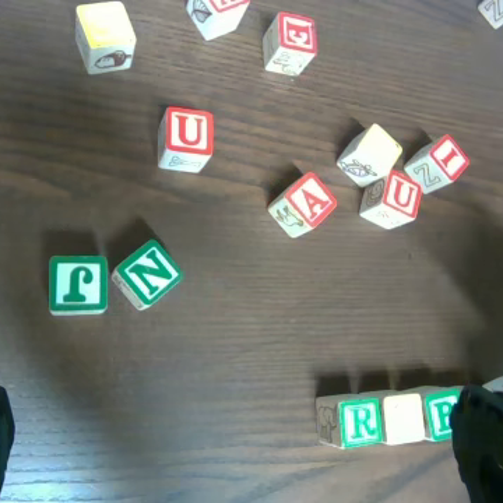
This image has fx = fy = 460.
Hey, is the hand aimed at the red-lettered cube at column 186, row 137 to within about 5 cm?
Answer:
yes
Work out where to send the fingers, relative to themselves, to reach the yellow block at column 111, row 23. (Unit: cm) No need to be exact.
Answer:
7 cm left, 8 cm up, 25 cm forward
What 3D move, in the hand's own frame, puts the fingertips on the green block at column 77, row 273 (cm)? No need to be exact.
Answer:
8 cm left, 5 cm down, 15 cm forward
